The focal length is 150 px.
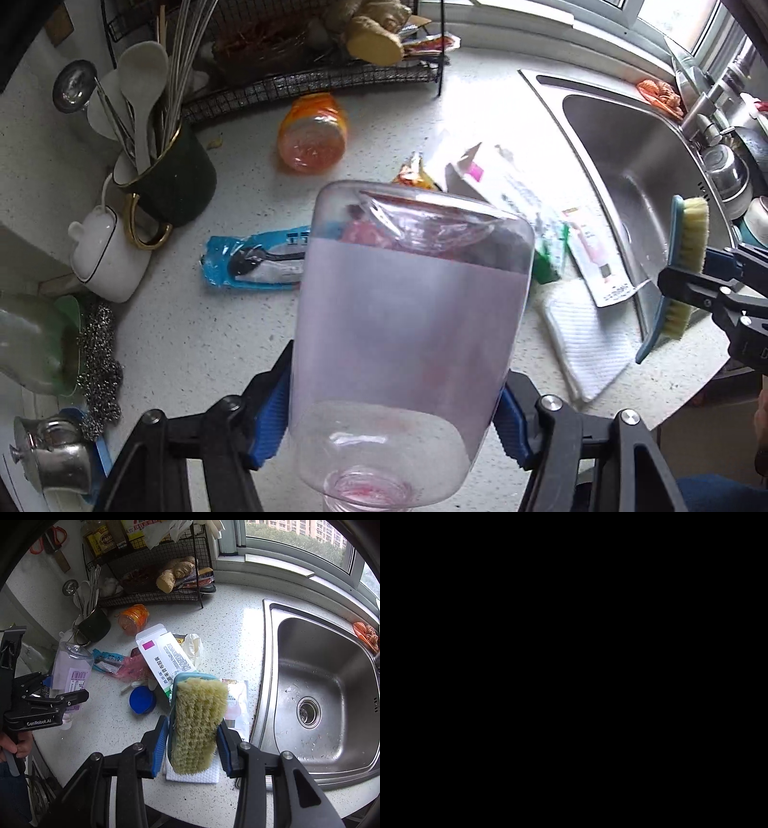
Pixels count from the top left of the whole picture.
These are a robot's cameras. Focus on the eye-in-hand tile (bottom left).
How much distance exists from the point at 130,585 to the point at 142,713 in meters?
0.38

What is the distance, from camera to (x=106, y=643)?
32.8 cm

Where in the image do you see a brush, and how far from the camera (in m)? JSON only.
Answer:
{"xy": [198, 723], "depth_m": 0.088}

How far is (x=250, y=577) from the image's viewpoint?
306 millimetres

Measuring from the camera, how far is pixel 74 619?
1.060 ft

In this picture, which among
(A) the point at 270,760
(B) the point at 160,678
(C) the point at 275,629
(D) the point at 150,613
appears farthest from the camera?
(D) the point at 150,613

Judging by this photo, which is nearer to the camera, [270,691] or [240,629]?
[270,691]

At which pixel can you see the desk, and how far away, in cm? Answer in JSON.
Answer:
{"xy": [226, 600], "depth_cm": 31.2}

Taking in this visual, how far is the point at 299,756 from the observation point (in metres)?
0.27

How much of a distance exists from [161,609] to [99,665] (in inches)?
8.17

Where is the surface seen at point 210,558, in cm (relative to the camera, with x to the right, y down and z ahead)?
(5.2, -32.6, 28.5)

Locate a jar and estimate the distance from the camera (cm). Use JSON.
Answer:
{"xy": [133, 618], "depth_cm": 26.8}

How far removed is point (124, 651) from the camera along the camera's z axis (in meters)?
0.29

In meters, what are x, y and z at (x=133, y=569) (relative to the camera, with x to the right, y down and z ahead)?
(-0.182, -0.354, 0.336)

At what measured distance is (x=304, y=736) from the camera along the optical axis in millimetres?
294

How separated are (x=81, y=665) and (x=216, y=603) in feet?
1.01

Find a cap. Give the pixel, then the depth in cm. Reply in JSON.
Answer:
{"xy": [142, 700], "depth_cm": 21.6}

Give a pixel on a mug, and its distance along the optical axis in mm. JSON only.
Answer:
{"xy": [95, 626], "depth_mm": 307}

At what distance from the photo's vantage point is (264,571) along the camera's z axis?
27.5 centimetres

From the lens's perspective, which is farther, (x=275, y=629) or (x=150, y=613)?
(x=150, y=613)

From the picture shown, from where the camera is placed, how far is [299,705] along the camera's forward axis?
341 mm

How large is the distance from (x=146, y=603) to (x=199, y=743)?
1.339 feet

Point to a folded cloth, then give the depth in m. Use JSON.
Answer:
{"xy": [192, 776], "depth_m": 0.170}
